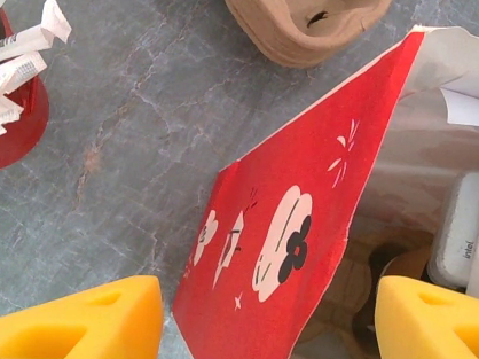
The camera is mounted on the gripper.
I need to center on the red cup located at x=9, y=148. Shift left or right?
Left.
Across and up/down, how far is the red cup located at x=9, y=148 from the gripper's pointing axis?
0.171m left, then 0.068m down.
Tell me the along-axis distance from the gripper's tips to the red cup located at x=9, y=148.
Approx. 0.188m.
